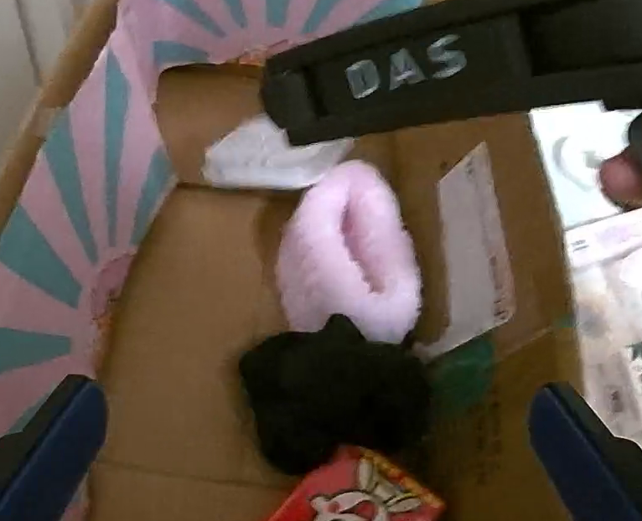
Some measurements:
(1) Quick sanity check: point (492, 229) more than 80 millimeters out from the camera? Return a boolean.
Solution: true
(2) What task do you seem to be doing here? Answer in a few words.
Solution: Probably picking or placing items in a box.
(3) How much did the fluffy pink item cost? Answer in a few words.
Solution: Can't tell from the photo.
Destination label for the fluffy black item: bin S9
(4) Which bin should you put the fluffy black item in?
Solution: It should go in bin S9.
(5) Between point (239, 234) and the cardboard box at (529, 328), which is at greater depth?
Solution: point (239, 234)
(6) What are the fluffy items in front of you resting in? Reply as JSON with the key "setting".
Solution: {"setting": "an open cardboard box"}
